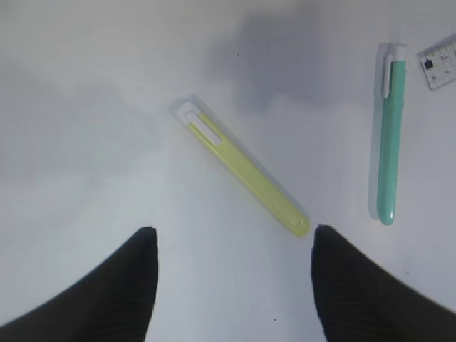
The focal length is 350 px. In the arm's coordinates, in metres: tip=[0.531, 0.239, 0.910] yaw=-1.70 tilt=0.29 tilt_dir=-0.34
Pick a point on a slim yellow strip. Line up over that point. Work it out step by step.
Slim yellow strip: pixel (242, 171)
Going straight down, the gripper lands at: (220, 187)
Offset right in the picture ≈ 0.015 m
Offset up in the picture ≈ 0.013 m
Picture right, in the arm's axes = (cos(yaw), sin(yaw)) = (cos(-1.70), sin(-1.70)) = (-0.129, -0.992)
Picture up, in the arm's axes = (-sin(yaw), cos(yaw)) = (0.992, -0.129)
Move = offset right × picture right + offset up × picture up = 0.015 × (-0.129, -0.992) + 0.013 × (0.992, -0.129) = (0.011, -0.017) m
New position = tip + move = (0.531, 0.239) + (0.011, -0.017) = (0.542, 0.222) m
Length of the move = √(0.011² + (-0.017)²) = 0.02025 m
Lined up before moving (within 0.02 m)? 0.02025 ≥ 0.02, so no
